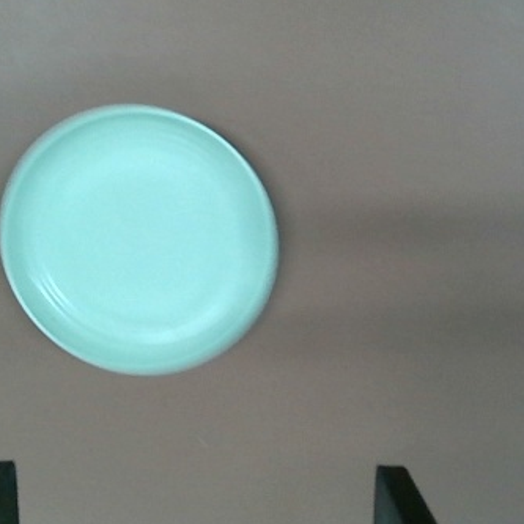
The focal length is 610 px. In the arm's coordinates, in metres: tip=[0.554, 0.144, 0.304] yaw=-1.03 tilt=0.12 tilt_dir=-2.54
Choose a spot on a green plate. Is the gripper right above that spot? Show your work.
Green plate: pixel (139, 239)
Where the gripper would land: (220, 243)
Offset right in the picture ≈ -0.061 m
Offset up in the picture ≈ 0.003 m
Picture right, in the arm's axes = (cos(yaw), sin(yaw)) = (cos(-1.03), sin(-1.03)) = (0.515, -0.857)
Picture up, in the arm's axes = (-sin(yaw), cos(yaw)) = (0.857, 0.515)
Move = offset right × picture right + offset up × picture up = -0.061 × (0.515, -0.857) + 0.003 × (0.857, 0.515) = (-0.029, 0.054) m
New position = tip + move = (0.554, 0.144) + (-0.029, 0.054) = (0.525, 0.198) m
Length of the move = √((-0.029)² + 0.054²) = 0.061 m
Lined up (within 0.02 m)? 0.061 ≥ 0.02, so no
